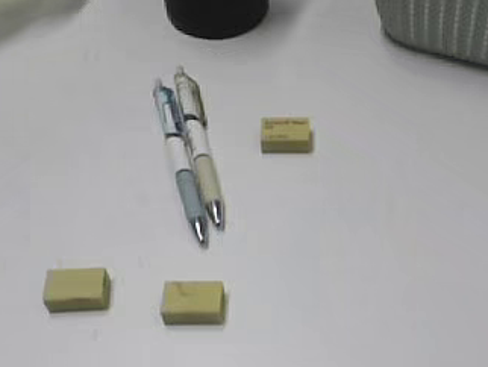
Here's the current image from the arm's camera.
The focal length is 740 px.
[INFO] real length of the eraser seen at (71, 290): 33 millimetres
[INFO] the eraser seen at (71, 290) depth: 389 millimetres
[INFO] the eraser seen at (71, 290) grasp width: 22 millimetres
